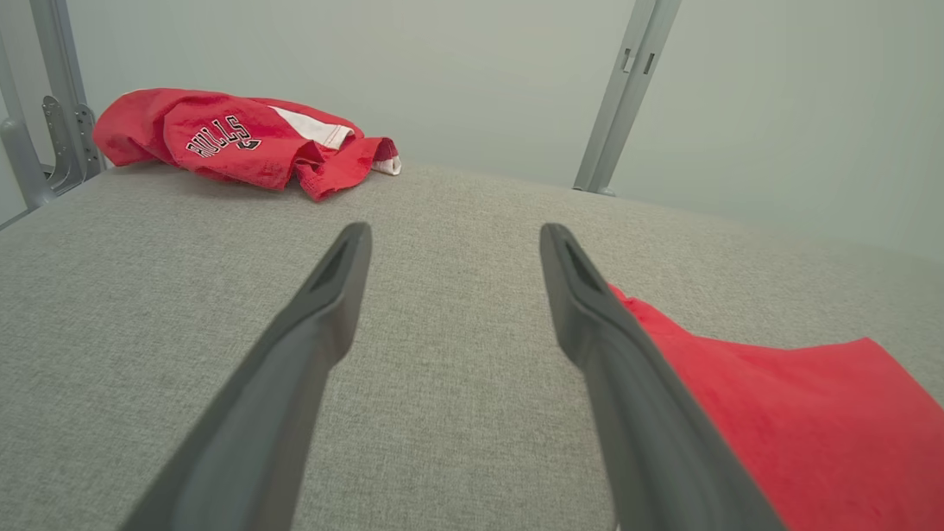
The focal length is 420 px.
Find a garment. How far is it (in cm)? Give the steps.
Pixel: (256, 142)
Opposite edges: (101, 115), (400, 168)
Span in pixels = sqrt((400 - 101)^2 + (168 - 115)^2) = 304 px
Physical span ≈ 27.0 cm
Depth = focal length * physical span / span in pixels = 420 * 27.0 / 304 = 37.3 cm
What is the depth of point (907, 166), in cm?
73.9
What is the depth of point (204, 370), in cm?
20.3
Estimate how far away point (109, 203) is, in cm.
30.7
